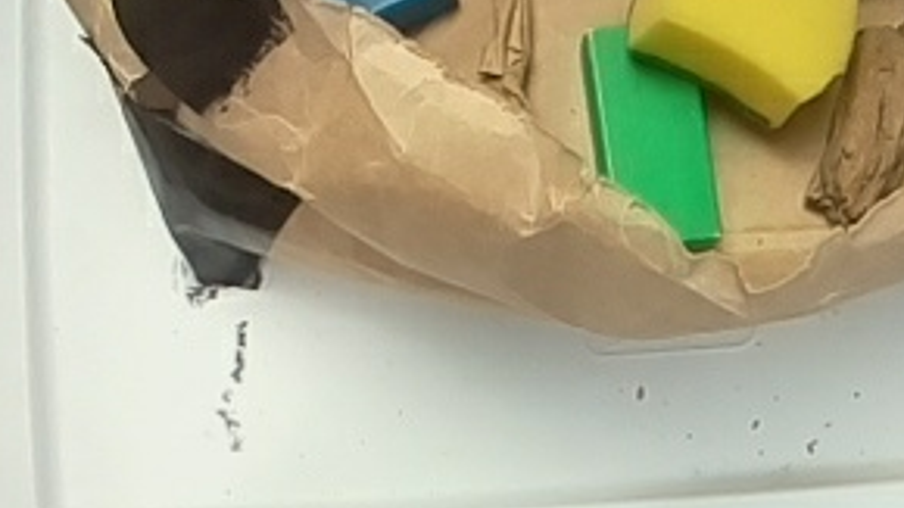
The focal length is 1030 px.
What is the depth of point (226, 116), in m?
0.18
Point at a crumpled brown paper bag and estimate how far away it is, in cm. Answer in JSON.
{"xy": [403, 176], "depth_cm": 16.8}
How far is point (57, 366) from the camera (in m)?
0.29
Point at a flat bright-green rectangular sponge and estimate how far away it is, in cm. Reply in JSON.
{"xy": [653, 132], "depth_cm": 26.8}
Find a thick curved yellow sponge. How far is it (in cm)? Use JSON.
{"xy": [746, 14], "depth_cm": 25.1}
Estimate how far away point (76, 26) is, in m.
0.29
